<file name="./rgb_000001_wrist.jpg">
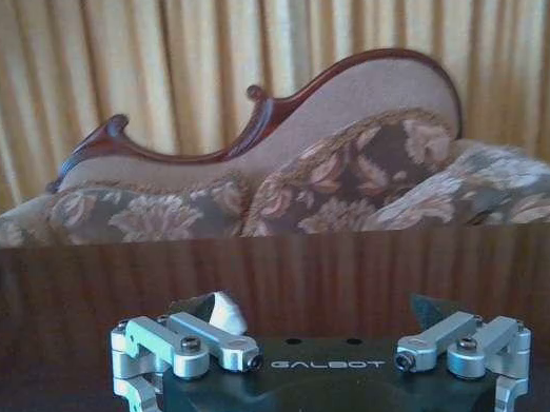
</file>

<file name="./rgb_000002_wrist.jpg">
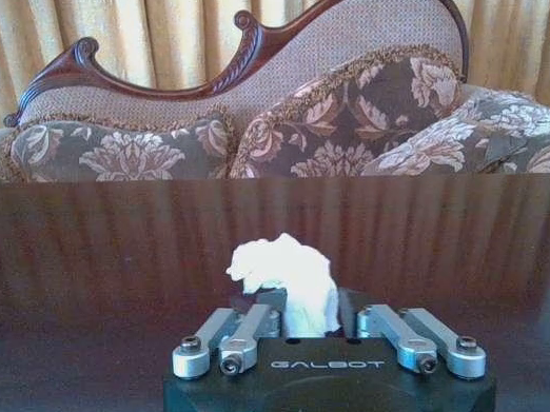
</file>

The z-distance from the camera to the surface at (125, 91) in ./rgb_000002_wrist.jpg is 152 cm.
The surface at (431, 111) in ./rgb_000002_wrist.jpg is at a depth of 123 cm.
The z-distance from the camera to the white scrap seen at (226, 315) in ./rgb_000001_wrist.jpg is 30 cm.
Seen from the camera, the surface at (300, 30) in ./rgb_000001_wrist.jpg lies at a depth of 201 cm.
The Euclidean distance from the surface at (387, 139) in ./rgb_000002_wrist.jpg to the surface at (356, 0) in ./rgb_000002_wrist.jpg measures 52 cm.
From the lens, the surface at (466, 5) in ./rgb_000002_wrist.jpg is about 186 cm away.
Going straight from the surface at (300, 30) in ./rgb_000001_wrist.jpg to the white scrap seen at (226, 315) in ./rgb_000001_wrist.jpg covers 195 cm.
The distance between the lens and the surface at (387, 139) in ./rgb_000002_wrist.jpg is 126 cm.
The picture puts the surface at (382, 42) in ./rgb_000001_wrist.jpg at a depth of 203 cm.
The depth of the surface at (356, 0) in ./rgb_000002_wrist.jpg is 139 cm.
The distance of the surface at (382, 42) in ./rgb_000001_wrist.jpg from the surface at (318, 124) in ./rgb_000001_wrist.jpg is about 78 cm.
